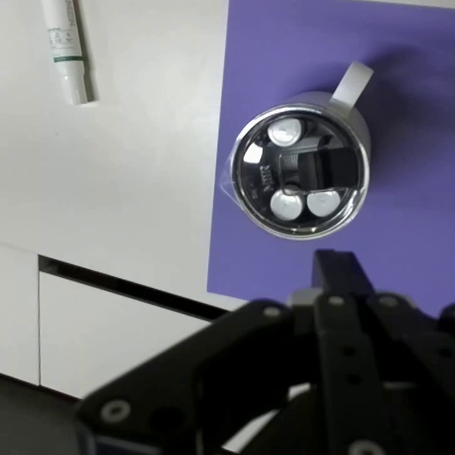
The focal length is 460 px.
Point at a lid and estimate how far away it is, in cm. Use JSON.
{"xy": [298, 174], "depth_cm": 28.5}
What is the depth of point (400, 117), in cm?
34.6
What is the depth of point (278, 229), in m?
0.299
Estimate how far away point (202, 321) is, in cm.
45.8
